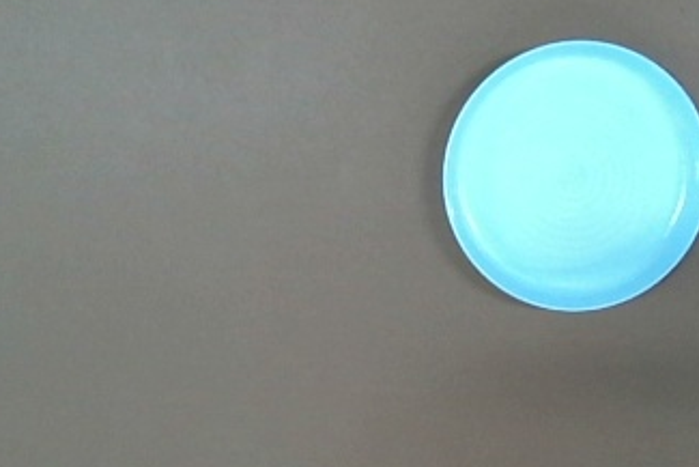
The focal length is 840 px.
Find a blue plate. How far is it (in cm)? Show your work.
Location: (577, 177)
Edge pixels: (577, 41), (577, 310)
Span in pixels = 310 - 41 = 269 px
Physical span ≈ 18.4 cm
Distance = focal length × physical span / span in pixels = 840 × 18.4 / 269 = 57.5 cm
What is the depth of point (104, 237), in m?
0.592
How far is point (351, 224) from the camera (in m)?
0.594
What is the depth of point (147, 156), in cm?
58.3
